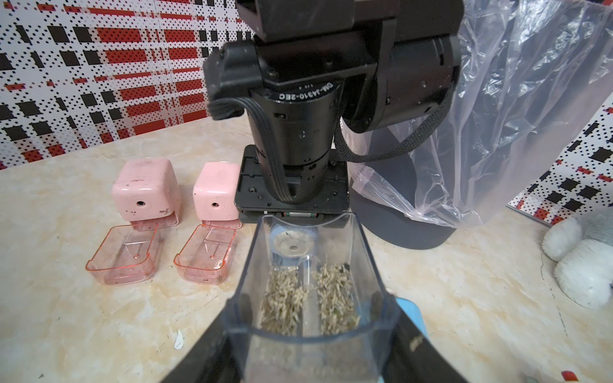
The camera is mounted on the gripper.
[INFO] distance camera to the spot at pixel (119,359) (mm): 199
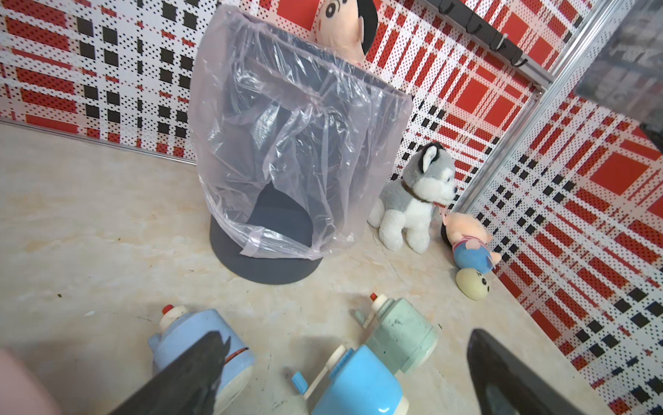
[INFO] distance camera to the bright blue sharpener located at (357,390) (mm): 231
